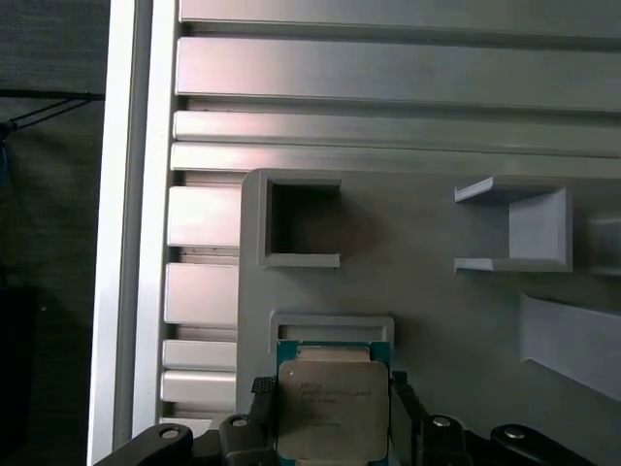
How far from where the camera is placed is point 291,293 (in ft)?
0.63

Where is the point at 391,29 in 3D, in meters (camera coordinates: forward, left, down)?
(0.203, -0.044, -0.110)

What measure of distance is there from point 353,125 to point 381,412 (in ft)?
0.45

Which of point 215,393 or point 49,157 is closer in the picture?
point 215,393

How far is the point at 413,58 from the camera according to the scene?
0.20m

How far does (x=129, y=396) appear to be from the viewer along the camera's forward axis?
20.0cm

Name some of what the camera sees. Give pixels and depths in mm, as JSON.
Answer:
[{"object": "cpu", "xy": [332, 413], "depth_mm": 145}, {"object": "grey tray", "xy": [427, 302], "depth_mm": 191}]

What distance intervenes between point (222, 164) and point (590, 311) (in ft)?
0.58

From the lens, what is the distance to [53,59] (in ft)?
3.59

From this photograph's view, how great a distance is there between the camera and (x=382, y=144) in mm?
203

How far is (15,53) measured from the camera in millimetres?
1095

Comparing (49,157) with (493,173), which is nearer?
(493,173)

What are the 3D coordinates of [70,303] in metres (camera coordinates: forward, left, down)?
(1.050, 0.656, 0.183)

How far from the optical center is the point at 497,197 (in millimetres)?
173

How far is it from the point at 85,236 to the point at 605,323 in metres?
1.18

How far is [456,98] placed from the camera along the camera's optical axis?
0.20 meters

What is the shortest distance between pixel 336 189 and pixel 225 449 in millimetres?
113
